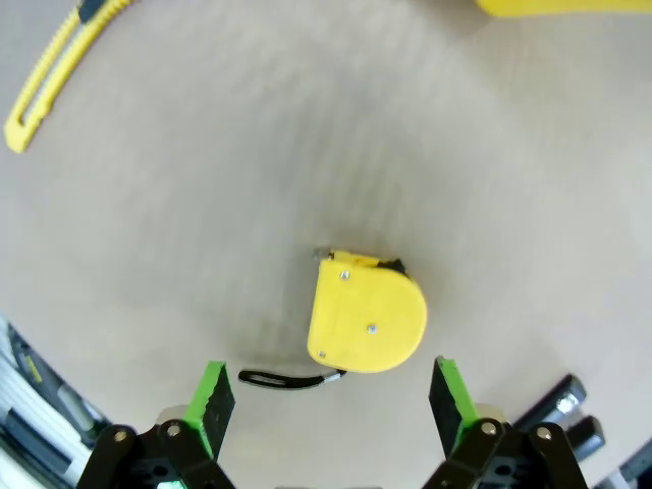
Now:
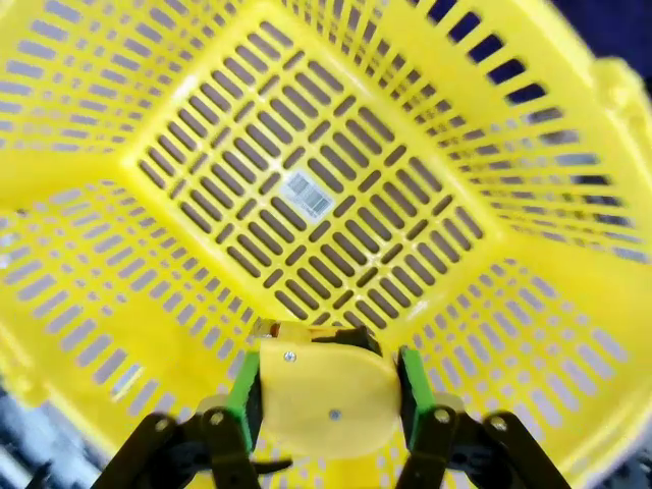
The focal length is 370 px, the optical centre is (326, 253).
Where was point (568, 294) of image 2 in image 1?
out of view
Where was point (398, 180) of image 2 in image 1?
out of view
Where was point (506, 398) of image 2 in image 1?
out of view
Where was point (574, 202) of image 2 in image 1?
out of view
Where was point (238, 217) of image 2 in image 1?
out of view
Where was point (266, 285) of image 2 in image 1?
out of view
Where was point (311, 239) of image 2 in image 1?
out of view
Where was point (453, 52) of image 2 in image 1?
out of view
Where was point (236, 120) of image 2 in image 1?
out of view
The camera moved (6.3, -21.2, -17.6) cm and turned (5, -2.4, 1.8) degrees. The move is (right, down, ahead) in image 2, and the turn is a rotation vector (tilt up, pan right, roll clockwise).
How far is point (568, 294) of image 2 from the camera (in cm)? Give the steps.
Same point in image 1: out of view, so can't triangulate
Depth by eye ≈ 19.2 cm
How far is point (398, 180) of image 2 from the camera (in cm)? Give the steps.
Same point in image 1: out of view, so can't triangulate
Depth by eye ≈ 27.6 cm
